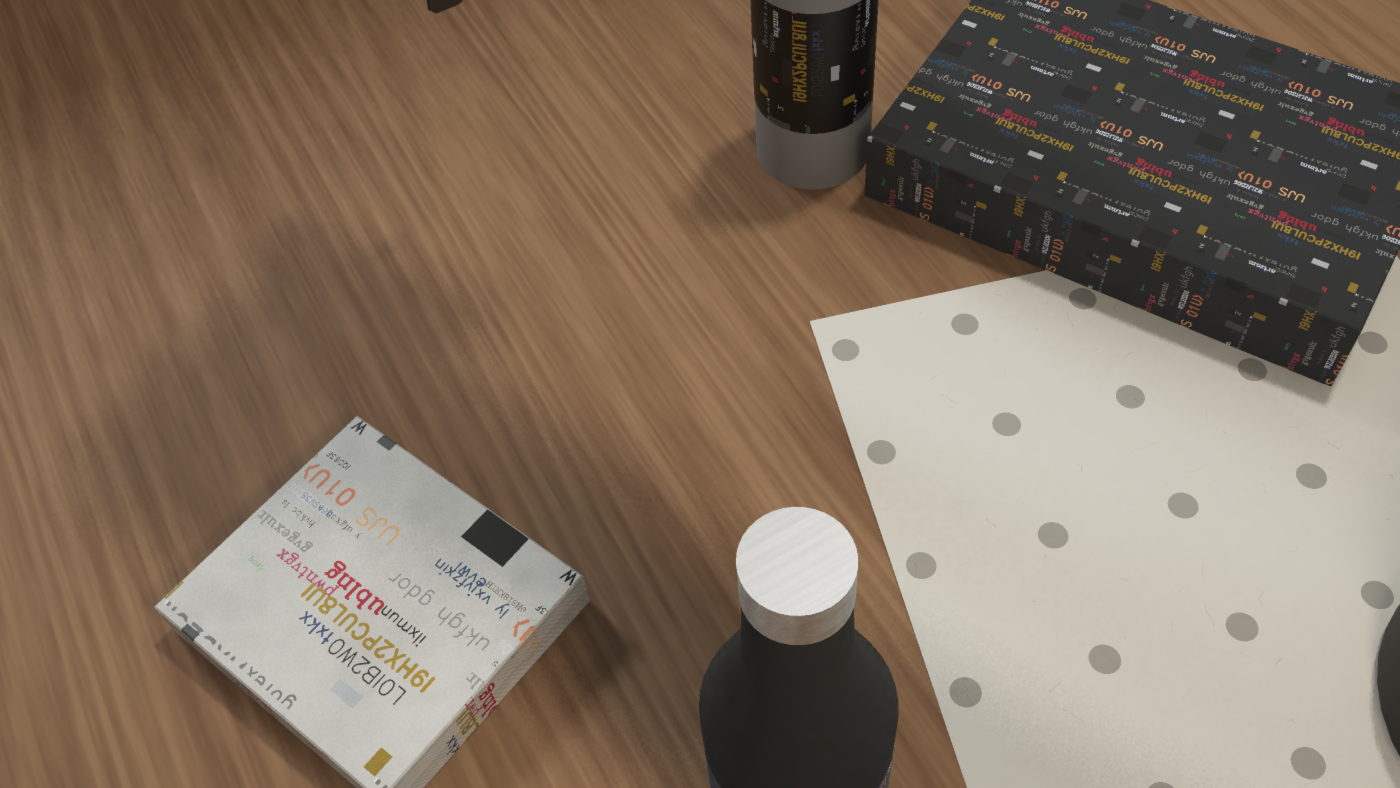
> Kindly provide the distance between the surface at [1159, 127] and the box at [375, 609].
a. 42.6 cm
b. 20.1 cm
a.
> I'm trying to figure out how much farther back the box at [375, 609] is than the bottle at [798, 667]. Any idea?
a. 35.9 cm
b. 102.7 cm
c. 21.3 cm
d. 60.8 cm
c.
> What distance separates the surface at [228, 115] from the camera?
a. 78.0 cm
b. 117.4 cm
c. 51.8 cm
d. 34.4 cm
a.
